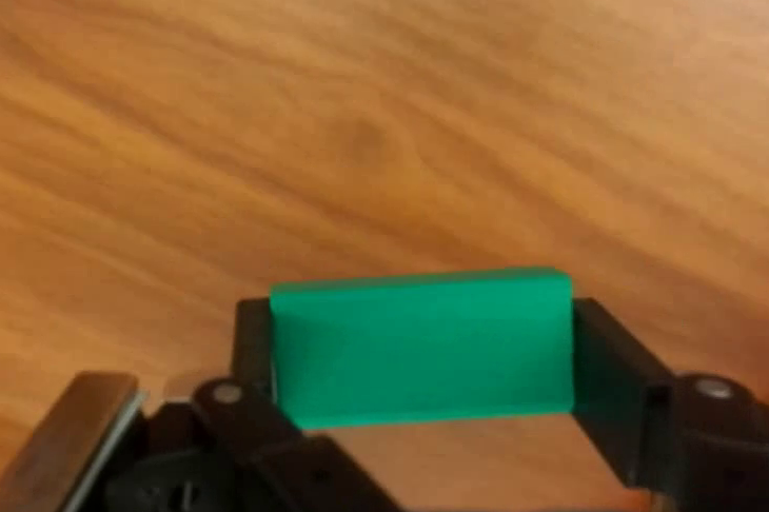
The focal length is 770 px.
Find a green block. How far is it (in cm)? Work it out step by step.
Pixel: (409, 348)
Edges: (419, 276), (428, 421)
Size in pixels = sqrt((428 - 419)**2 + (421 - 276)**2) = 145 px
Real size ~ 3.0 cm
Depth = focal length * real size / size in pixels = 770 * 3.0 / 145 = 15.9 cm
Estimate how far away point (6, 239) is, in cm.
24.6
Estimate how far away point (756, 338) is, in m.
0.23
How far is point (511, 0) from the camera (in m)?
0.21
